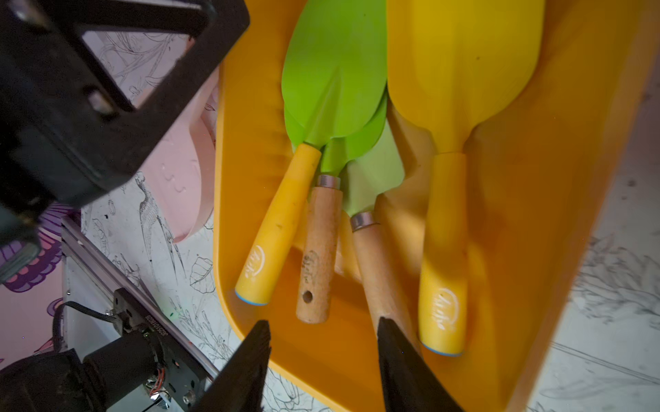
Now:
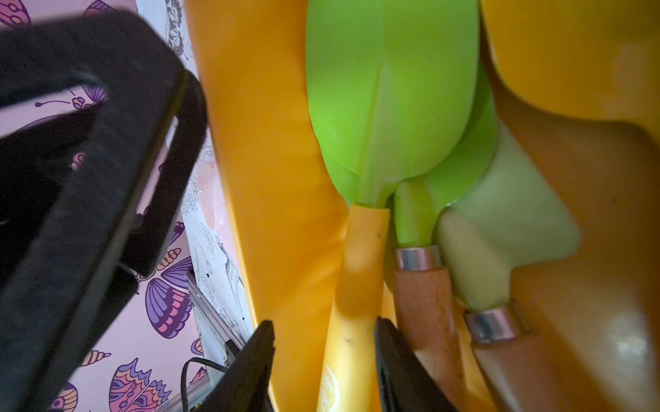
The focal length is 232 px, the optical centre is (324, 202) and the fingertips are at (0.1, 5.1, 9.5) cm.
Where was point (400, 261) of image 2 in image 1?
[319, 181]
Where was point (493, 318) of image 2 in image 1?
[364, 216]
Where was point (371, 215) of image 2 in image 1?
[311, 152]
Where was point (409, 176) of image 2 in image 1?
[337, 136]
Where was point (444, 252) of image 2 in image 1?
[344, 183]
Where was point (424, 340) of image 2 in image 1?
[323, 224]
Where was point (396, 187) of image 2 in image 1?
[328, 141]
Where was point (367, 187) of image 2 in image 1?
[312, 135]
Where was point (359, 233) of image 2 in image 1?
[302, 160]
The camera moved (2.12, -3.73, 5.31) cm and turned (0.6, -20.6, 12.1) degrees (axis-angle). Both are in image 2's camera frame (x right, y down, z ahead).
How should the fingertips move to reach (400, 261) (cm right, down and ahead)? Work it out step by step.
In image 1: (319, 181)
Lens distortion: small
Corrected for the turn = (319, 181) rotated by (-0.6, 20.6, -12.1) degrees = (400, 175)
Parallax in y = 175 - 261 = -86 px
Pixels from centre = 175 - 202 = -27 px
Depth = (focal length × move down - pixels from centre × move ahead) / parallax = (232 × (-3.73) - (-27) × 5.31) / (-86) = (-865.36 - (-143.37)) / (-86) = -721.99 / (-86) = 8.4 cm
Right of the camera = (x - centre x) × depth / focal length = (400 - 324) × 8.4 / 232 = 2.8 cm
Down from the camera = (y - centre y) × depth / focal length = (261 - 202) × 8.4 / 232 = 2.1 cm
From the fingertips = (right, down, depth) - fingertips = (2.8, 2.1, 8.4) - (0.1, 5.1, 9.5) = (2.7, -3.0, -1.1) cm
If I closed now, would that point be between the fingertips? no
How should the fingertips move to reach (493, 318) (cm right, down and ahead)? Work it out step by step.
In image 1: (364, 216)
Lens distortion: small
Corrected for the turn = (364, 216) rotated by (-0.6, 20.6, -12.1) degrees = (462, 201)
Parallax in y = 201 - 318 = -117 px
Pixels from centre = 201 - 202 = -1 px
Depth = (focal length × move down - pixels from centre × move ahead) / parallax = (232 × (-3.73) - (-1) × 5.31) / (-117) = (-865.36 - (-5.31)) / (-117) = -860.05 / (-117) = 7.4 cm
Right of the camera ≈ 5.4 cm
Down from the camera ≈ 3.5 cm
From the fingertips = (right, down, depth) - fingertips = (5.4, 3.5, 7.4) - (0.1, 5.1, 9.5) = (5.3, -1.6, -2.1) cm
If I closed now, would that point be between the fingertips? no
